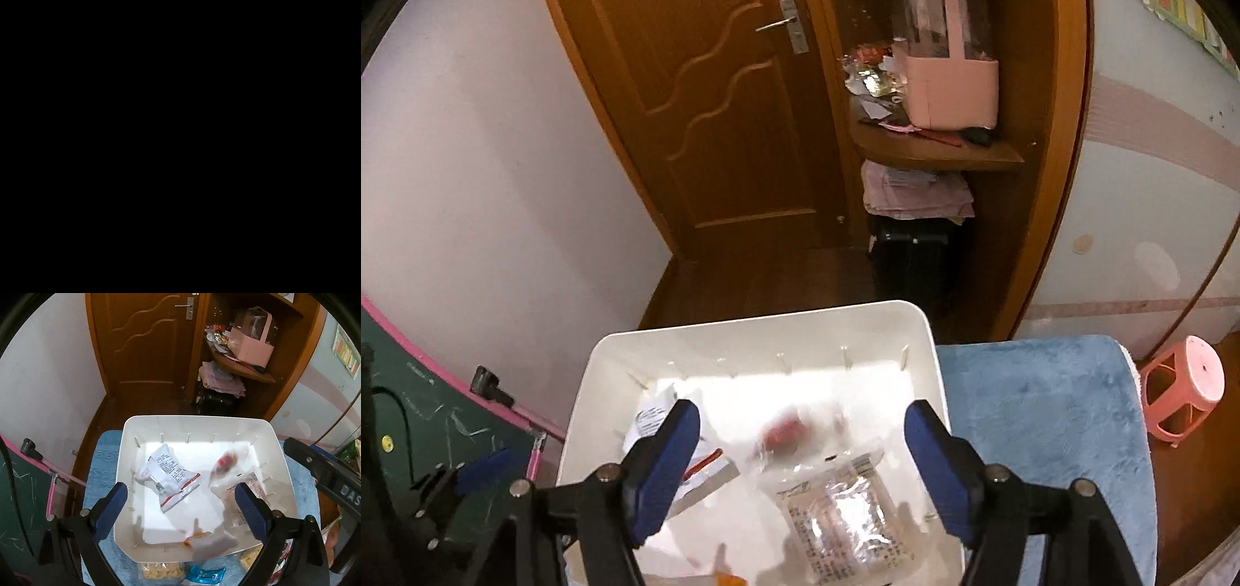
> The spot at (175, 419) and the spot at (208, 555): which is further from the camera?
The spot at (175, 419).
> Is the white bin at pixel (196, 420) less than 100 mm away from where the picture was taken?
No.
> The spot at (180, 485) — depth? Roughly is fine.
226 mm.
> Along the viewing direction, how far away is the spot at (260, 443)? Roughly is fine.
303 mm.
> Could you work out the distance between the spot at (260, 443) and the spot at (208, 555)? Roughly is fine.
276 mm.
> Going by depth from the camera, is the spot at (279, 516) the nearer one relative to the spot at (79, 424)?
Yes.
